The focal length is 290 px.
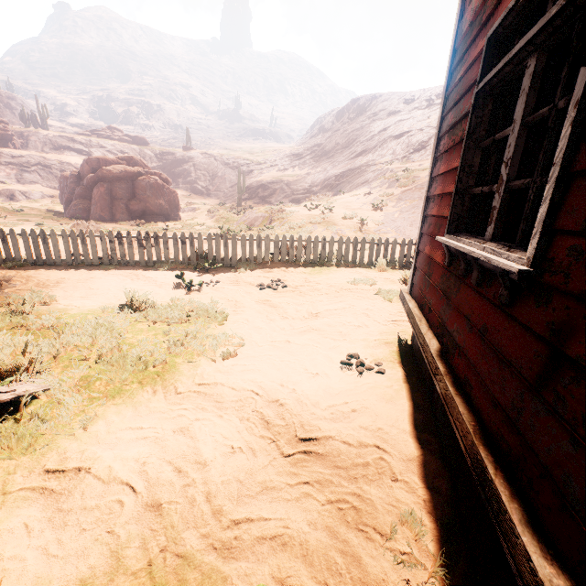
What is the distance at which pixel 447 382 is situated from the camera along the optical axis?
1.93 metres

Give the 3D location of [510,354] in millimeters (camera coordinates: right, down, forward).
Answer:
(1039, 295, 1400)

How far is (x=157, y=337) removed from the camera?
14.3ft

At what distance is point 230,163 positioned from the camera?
53.2 metres

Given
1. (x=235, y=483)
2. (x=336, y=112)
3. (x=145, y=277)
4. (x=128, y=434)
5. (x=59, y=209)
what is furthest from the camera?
(x=336, y=112)

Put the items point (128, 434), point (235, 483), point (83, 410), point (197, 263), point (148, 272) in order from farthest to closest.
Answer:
point (197, 263) > point (148, 272) > point (83, 410) > point (128, 434) > point (235, 483)

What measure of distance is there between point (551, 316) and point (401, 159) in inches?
1440

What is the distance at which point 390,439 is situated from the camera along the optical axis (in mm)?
2646

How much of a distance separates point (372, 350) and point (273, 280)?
435 centimetres

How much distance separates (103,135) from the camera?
5203 cm

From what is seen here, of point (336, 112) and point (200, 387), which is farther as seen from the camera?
point (336, 112)

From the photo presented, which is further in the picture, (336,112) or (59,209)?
(336,112)

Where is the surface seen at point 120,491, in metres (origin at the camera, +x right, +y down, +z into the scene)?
(-1.24, 1.42, 2.11)

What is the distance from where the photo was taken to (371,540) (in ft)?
6.15

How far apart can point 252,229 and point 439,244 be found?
15713 millimetres

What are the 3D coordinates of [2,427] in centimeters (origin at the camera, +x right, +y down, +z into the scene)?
(-245, 113, 247)

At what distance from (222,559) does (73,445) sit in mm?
1599

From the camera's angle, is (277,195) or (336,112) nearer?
(277,195)

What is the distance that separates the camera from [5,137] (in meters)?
37.7

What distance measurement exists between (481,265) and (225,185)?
52.8 meters

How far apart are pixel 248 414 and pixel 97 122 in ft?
311

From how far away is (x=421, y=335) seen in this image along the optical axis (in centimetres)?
270

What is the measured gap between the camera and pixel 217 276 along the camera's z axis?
8.17 m
